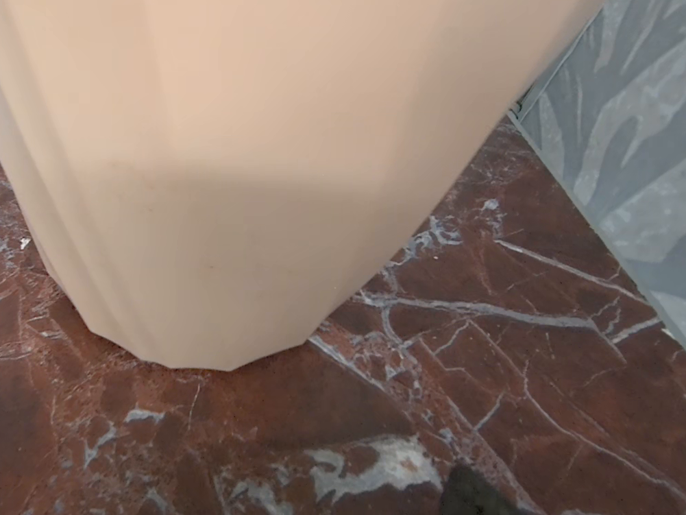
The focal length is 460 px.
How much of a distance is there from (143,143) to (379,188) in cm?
5.4

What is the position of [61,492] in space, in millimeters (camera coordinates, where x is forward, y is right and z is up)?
(142, -95, -75)

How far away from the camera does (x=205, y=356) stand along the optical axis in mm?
175

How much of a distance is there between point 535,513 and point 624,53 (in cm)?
36.0

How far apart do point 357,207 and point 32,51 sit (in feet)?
0.257

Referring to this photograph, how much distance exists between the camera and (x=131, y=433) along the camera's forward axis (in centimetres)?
16.3

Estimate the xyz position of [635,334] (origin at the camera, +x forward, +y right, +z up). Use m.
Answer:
(0.304, 0.146, -0.036)

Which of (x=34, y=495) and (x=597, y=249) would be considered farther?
(x=597, y=249)

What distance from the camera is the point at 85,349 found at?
0.174m

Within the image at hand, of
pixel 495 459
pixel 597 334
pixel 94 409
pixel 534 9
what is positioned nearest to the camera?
pixel 534 9

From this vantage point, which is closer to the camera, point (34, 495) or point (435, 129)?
point (435, 129)

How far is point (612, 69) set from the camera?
445mm

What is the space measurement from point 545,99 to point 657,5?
0.104m

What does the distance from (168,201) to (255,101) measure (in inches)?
1.32

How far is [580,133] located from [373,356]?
0.335 metres

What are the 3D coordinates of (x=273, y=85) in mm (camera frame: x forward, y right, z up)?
(80, -12, 28)

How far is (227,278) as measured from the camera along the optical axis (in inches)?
5.09

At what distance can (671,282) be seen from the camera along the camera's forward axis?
0.401m

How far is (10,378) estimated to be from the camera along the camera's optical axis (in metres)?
0.154

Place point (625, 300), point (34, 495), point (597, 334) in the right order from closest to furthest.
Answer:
point (34, 495), point (597, 334), point (625, 300)

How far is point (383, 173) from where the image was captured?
4.22 inches

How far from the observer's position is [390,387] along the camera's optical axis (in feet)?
0.729

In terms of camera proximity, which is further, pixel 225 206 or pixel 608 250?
pixel 608 250
